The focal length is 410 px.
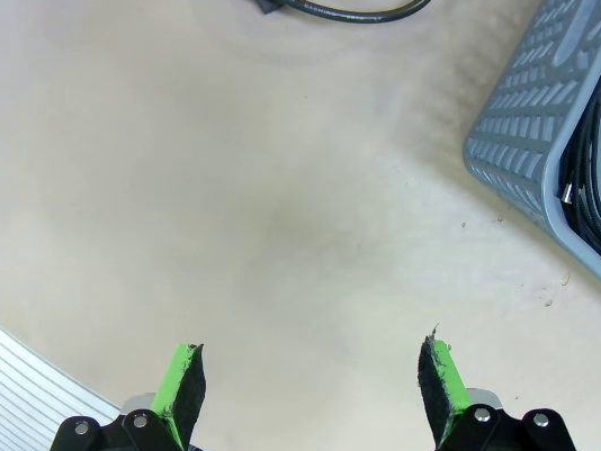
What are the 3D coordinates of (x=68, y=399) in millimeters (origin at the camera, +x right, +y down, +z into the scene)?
(-222, 162, 316)

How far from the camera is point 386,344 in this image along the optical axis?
0.276m

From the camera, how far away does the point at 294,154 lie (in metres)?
0.247

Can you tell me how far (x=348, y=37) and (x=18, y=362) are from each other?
0.398 meters

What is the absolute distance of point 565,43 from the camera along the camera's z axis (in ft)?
0.468

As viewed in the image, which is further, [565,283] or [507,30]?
[565,283]

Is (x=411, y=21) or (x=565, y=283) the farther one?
(x=565, y=283)

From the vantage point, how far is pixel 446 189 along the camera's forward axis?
0.246 m

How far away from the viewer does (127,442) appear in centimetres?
8.2

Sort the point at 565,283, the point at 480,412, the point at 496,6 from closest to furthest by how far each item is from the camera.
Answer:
the point at 480,412, the point at 496,6, the point at 565,283

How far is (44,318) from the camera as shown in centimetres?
29.3

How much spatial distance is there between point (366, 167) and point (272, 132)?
0.061 m

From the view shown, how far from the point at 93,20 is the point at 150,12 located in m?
0.044

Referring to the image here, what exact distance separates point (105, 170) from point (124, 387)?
18.1 centimetres

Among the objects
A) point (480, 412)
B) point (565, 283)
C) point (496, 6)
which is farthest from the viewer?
point (565, 283)

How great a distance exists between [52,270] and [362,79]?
0.269 metres

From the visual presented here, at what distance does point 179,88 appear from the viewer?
240 millimetres

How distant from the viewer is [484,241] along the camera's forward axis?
0.253m

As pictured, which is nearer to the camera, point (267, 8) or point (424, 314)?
point (267, 8)

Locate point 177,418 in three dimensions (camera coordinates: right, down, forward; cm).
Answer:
(-3.3, 5.1, 9.7)

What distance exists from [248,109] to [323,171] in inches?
2.37

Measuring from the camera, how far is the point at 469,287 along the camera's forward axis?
0.262 meters

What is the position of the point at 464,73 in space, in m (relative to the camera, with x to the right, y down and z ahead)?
(0.101, -0.095, 0.227)
